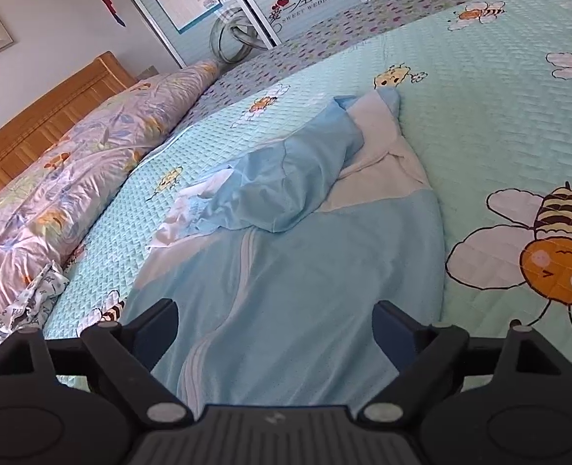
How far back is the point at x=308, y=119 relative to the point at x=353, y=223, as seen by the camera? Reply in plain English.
About 11.2 in further away.

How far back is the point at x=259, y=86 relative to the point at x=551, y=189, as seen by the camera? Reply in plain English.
About 34.8 in further away.

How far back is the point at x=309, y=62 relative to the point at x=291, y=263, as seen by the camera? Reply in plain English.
About 26.0 in further away.

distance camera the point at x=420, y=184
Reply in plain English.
Around 13.8 in.

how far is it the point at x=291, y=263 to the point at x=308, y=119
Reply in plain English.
I get 14.6 in.

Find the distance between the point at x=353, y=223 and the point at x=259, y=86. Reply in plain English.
~35.7 in

